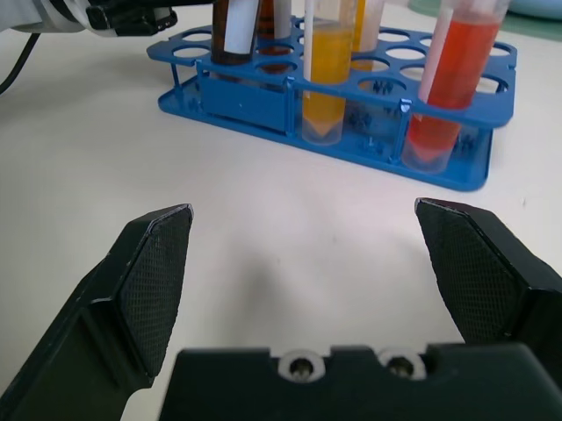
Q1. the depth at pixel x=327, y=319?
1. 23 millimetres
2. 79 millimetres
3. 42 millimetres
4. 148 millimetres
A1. 4

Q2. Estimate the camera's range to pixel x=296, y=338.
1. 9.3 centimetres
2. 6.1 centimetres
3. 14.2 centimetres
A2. 3

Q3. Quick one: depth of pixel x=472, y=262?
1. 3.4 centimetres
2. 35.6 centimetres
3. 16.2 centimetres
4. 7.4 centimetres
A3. 4

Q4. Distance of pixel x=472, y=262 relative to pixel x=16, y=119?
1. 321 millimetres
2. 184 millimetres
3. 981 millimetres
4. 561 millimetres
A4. 1

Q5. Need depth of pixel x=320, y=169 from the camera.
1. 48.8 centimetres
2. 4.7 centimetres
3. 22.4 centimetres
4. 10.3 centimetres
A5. 3

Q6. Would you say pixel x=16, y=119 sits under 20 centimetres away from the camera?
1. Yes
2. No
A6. 2

